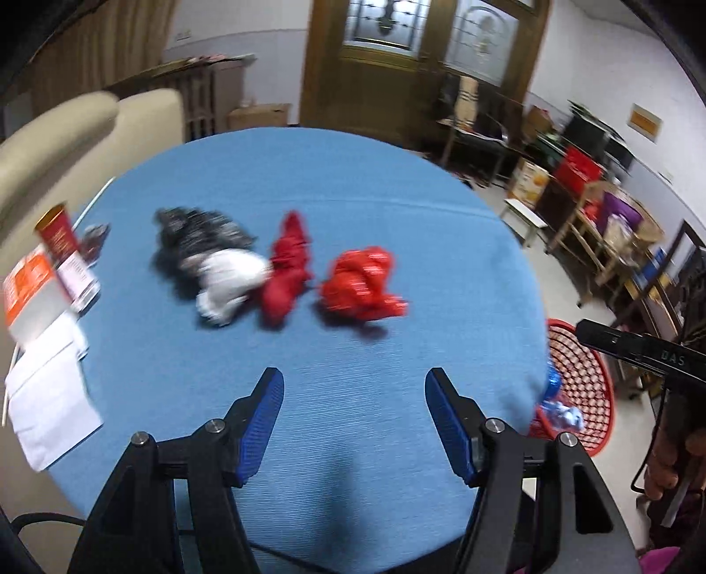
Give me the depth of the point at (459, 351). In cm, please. about 24.1 centimeters
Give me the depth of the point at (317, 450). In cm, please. about 17.1 centimeters
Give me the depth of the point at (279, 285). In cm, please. about 22.5 centimeters
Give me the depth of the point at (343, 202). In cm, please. about 37.8 centimeters
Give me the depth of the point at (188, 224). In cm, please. about 23.0 centimeters
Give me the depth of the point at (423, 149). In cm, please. about 240.5 centimeters
